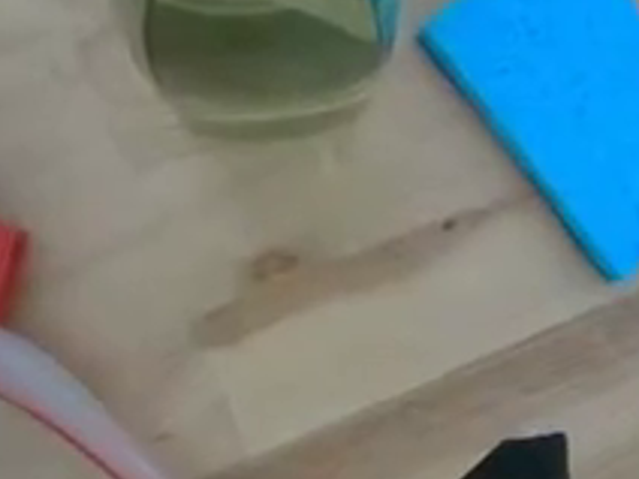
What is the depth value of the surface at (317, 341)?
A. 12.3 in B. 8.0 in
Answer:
A
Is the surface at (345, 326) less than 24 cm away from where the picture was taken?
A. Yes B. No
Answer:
B
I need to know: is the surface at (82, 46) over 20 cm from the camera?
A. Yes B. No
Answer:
A
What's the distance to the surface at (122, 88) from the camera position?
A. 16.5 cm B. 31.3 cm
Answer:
B
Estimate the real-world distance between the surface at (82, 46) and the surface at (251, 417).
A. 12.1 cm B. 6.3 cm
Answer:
A
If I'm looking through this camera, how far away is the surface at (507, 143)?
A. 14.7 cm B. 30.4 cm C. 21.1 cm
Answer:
B
